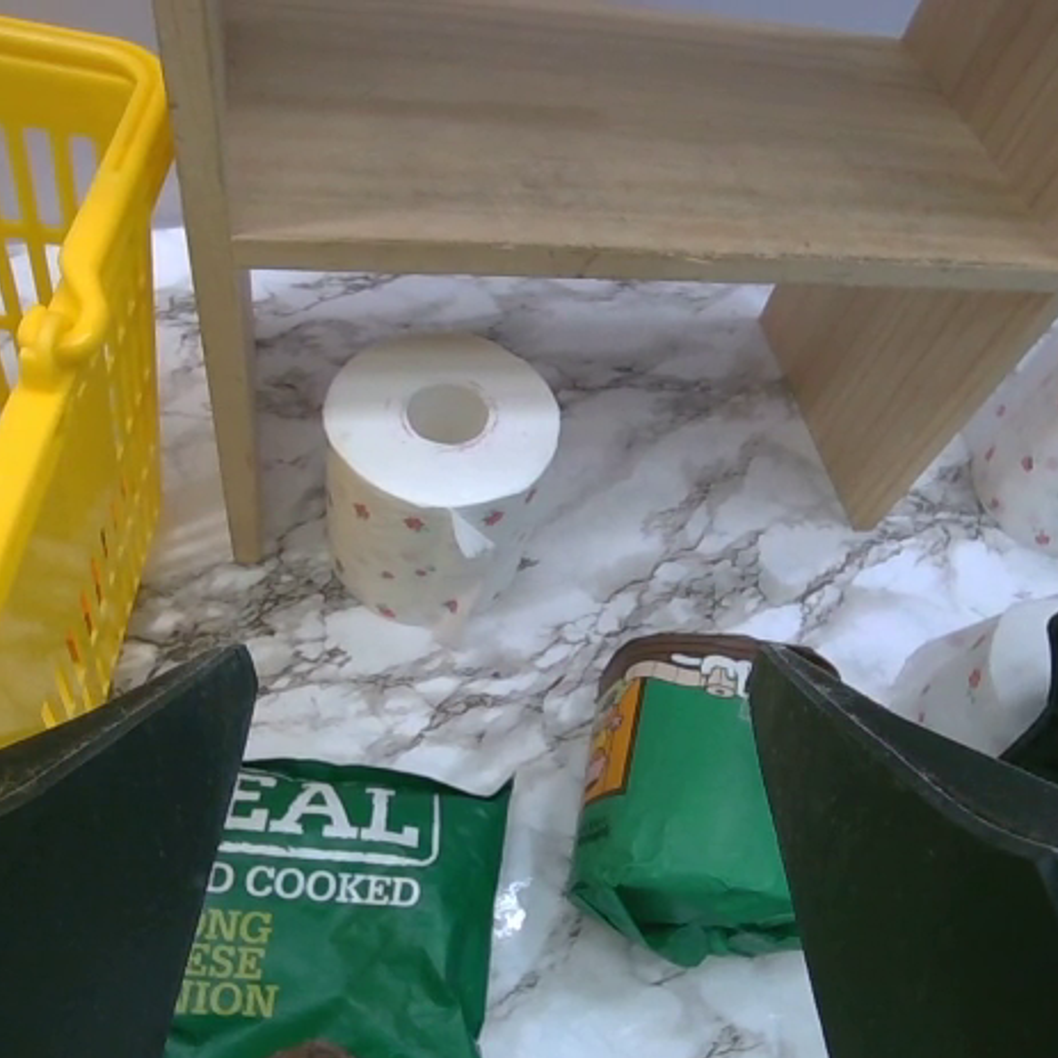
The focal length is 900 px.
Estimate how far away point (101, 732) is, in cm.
10.5
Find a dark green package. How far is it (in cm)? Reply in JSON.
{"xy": [679, 869], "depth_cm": 34.1}
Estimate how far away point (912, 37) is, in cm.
50.0
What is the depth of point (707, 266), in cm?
36.7
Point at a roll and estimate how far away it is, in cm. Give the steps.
Position in the image: (442, 423)
Opposite edges: (442, 334), (442, 624)
Size in the image = 624 − 334 = 290 px
Physical size ≈ 14.9 cm
Distance from the camera = focal length × physical size / size in the image = 900 × 14.9 / 290 = 46.2 cm
